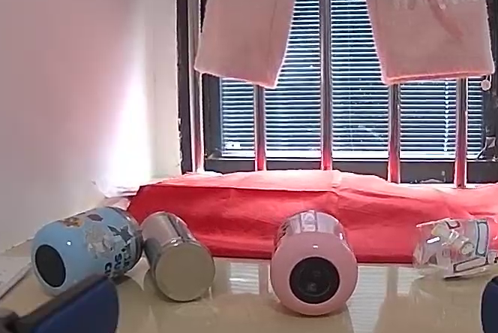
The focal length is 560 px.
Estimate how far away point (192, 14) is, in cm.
110.5
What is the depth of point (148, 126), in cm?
119.2
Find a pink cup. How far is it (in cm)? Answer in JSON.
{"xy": [314, 268], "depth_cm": 50.8}
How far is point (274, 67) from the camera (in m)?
0.969
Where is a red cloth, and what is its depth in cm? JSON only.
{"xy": [235, 214], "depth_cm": 81.5}
